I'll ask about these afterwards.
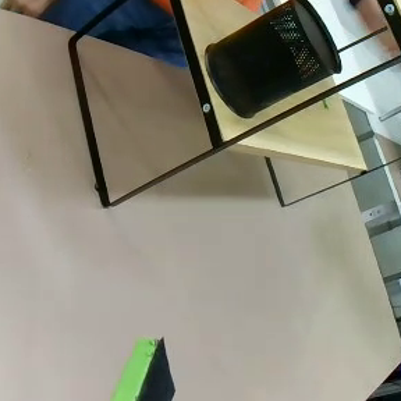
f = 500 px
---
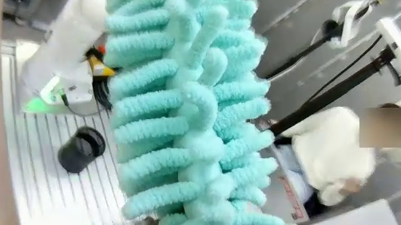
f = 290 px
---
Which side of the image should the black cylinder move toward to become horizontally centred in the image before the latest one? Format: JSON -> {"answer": "left"}
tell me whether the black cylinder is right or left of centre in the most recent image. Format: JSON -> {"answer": "left"}
